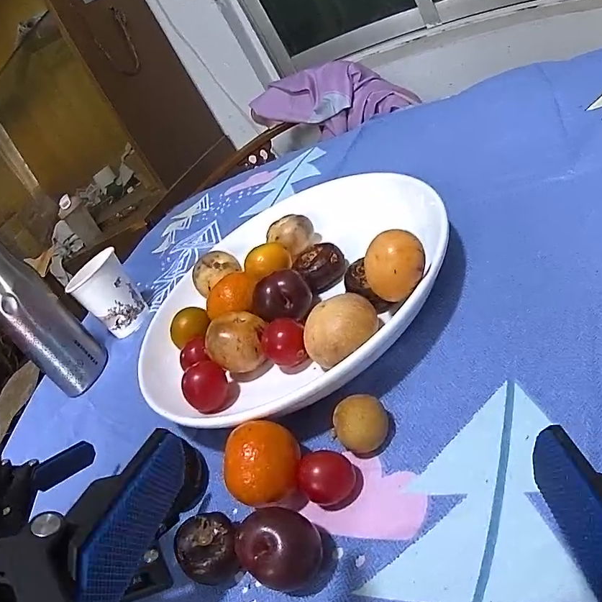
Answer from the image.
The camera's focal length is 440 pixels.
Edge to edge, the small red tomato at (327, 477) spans 0.028 metres.
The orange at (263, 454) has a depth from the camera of 0.194 metres.
